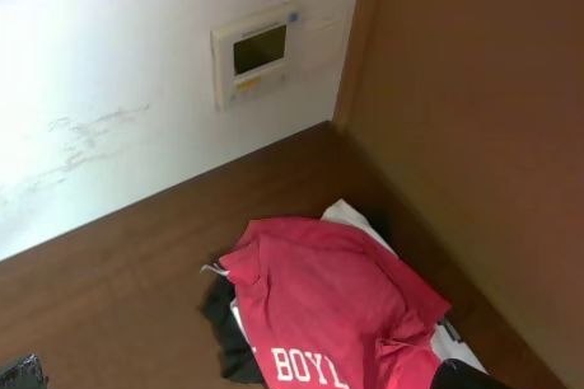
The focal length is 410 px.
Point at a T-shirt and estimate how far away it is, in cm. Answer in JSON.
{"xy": [340, 310], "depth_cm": 57.4}
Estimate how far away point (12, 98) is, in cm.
44.8
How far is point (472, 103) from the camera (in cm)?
51.9
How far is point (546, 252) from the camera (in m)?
0.503
